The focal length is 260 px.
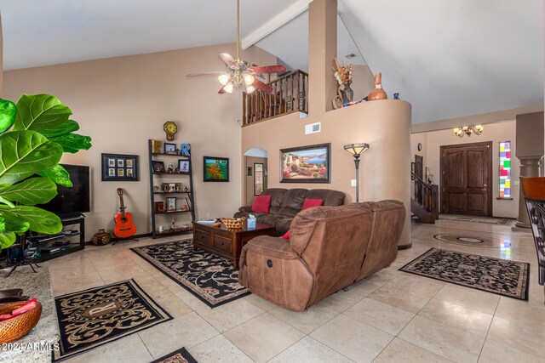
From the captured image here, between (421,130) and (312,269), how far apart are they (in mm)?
6953

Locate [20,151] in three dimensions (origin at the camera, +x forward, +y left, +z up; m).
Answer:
(0.57, 0.56, 0.07)

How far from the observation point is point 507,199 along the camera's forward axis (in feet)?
26.0

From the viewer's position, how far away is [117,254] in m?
4.10

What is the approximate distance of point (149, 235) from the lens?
17.7 ft

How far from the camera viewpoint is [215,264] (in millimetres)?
3559

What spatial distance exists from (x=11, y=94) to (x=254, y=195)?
5217 millimetres

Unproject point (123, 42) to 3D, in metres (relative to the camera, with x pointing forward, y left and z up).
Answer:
(4.49, 2.63, 2.44)

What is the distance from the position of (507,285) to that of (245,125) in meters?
5.85

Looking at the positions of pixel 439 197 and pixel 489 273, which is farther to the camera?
pixel 439 197

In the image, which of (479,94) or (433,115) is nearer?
(479,94)

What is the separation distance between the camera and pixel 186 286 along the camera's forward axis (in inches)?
112

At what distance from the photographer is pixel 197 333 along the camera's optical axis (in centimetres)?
198

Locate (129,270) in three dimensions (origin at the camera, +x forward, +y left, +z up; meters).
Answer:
(3.36, 1.88, -1.17)

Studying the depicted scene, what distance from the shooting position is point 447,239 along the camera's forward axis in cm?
514

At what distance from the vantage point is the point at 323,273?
2.08 meters

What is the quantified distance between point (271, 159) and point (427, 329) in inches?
185

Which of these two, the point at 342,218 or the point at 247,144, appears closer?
the point at 342,218

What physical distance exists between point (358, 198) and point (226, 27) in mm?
4549

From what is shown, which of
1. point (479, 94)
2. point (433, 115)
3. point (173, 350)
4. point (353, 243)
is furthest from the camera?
point (433, 115)

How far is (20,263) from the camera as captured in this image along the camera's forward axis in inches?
127

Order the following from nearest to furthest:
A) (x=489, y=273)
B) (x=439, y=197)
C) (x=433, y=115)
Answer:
(x=489, y=273) → (x=433, y=115) → (x=439, y=197)

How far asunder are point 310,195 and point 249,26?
4378mm
